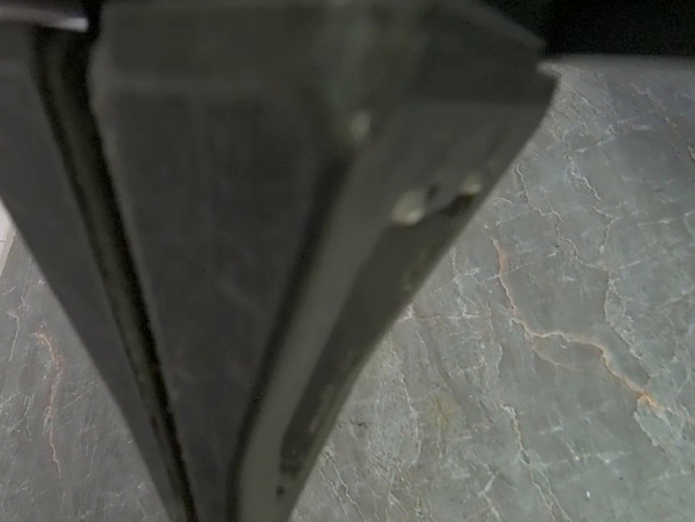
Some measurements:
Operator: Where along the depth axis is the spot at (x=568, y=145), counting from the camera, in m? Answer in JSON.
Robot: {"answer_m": 0.474}
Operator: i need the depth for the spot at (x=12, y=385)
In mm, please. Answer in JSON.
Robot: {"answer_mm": 497}
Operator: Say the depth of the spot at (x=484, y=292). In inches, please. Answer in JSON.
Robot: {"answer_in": 16.5}
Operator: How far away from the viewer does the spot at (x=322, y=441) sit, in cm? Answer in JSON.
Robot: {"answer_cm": 7.8}
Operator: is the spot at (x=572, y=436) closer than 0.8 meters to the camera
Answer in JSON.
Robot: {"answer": true}
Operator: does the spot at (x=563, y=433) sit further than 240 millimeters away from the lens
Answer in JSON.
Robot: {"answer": true}
